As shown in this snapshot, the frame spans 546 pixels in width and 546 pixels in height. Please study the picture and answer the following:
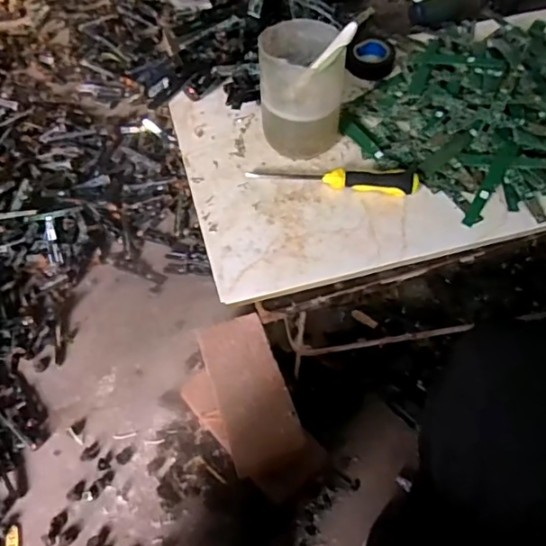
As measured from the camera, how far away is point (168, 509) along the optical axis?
775mm

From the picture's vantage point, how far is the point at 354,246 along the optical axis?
0.488 metres

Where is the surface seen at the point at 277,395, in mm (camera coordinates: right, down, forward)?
(6, 168, 773)

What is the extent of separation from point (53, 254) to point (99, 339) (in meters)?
0.169

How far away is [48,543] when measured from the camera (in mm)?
747

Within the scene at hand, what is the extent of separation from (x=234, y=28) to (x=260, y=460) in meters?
0.537

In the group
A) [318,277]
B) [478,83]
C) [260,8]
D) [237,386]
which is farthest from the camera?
[237,386]

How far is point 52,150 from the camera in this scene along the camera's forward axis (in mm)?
1081

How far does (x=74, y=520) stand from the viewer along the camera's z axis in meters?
0.766

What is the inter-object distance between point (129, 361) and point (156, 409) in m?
0.096

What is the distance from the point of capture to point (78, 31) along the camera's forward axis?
126.9cm

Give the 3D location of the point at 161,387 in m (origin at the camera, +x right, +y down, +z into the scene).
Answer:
(-0.173, 0.178, 0.871)

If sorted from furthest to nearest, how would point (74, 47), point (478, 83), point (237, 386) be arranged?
point (74, 47) > point (237, 386) > point (478, 83)

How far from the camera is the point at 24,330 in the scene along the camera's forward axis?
89.4 centimetres

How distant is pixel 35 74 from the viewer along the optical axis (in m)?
1.206

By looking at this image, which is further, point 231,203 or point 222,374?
point 222,374

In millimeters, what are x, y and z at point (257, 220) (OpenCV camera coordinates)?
(-14, -47, 502)

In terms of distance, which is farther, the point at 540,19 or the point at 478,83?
the point at 540,19

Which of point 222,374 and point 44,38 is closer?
point 222,374

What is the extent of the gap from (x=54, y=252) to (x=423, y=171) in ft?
2.190

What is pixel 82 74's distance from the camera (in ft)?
3.929

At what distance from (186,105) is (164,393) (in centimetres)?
46.6

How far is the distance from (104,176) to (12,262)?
0.233 metres
